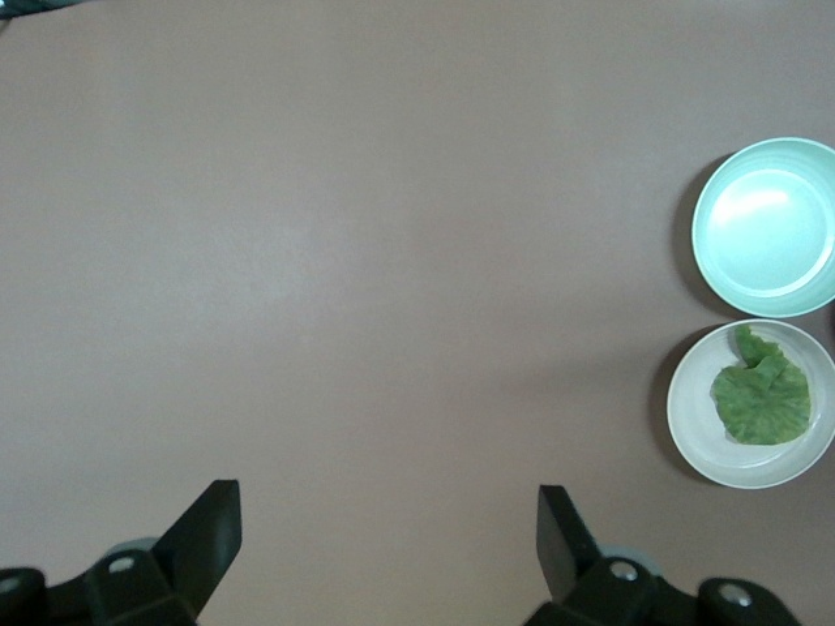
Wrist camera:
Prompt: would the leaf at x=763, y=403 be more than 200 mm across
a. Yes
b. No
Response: b

